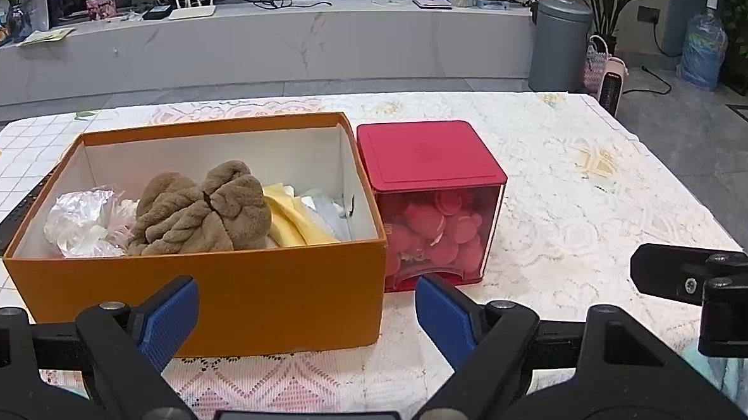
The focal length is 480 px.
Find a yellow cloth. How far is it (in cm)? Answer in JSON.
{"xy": [293, 228], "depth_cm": 39.3}
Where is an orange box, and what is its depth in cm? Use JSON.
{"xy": [275, 300], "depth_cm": 33.5}
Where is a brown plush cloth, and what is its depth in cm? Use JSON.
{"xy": [177, 220], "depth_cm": 35.4}
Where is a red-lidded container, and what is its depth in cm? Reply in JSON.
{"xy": [437, 180], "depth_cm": 36.6}
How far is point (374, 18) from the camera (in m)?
1.76
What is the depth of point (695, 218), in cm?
45.9
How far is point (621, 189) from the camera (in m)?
0.52
